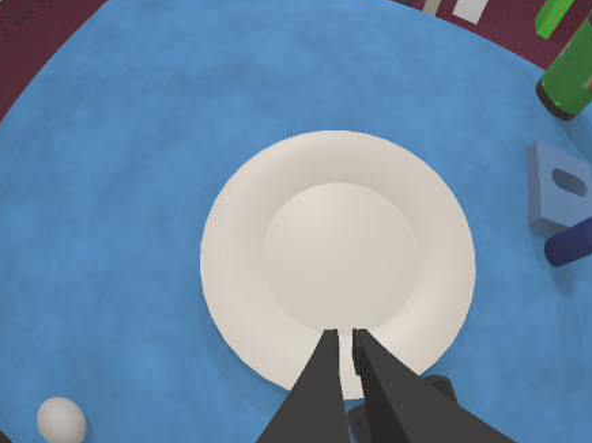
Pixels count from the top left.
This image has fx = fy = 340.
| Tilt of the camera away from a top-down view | 20° |
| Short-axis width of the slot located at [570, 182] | 2.3 cm |
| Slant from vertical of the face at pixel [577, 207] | 90° |
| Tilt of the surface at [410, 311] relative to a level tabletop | 20° |
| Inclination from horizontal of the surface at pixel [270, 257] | 0° |
